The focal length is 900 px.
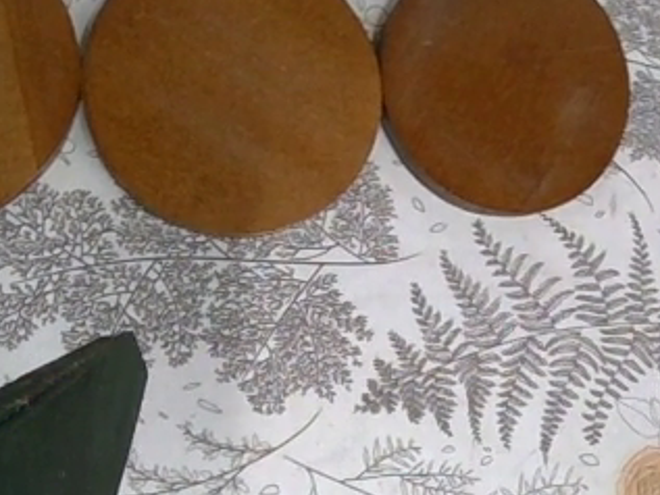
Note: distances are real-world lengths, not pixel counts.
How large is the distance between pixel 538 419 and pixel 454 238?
8.2cm

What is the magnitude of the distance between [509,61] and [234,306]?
0.480 feet

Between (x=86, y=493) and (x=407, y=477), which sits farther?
(x=407, y=477)

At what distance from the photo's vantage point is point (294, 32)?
339mm

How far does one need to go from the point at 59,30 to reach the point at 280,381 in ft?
0.486

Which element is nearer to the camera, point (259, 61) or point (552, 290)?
point (259, 61)

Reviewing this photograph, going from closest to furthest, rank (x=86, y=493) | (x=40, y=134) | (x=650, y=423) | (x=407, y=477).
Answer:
1. (x=86, y=493)
2. (x=40, y=134)
3. (x=407, y=477)
4. (x=650, y=423)

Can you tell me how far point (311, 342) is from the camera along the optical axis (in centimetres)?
34.3

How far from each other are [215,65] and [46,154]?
0.219 feet

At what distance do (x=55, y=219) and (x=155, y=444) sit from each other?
0.088m

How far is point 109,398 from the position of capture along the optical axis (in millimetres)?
138

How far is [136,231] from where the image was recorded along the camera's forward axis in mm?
332

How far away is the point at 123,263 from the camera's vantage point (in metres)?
0.330

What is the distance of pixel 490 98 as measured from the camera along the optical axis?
35.4cm

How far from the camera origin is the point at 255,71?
334mm

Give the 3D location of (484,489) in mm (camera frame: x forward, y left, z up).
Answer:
(354, -62, -97)

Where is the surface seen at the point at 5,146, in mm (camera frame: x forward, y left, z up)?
(314, 109, 34)

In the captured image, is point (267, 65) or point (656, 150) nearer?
point (267, 65)

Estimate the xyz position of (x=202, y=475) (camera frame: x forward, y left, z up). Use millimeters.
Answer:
(331, 45, -83)

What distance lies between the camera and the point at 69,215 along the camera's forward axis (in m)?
0.328

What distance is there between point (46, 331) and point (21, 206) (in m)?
0.045

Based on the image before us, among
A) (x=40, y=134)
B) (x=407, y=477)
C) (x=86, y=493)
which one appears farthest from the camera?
(x=407, y=477)

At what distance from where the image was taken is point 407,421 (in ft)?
1.144
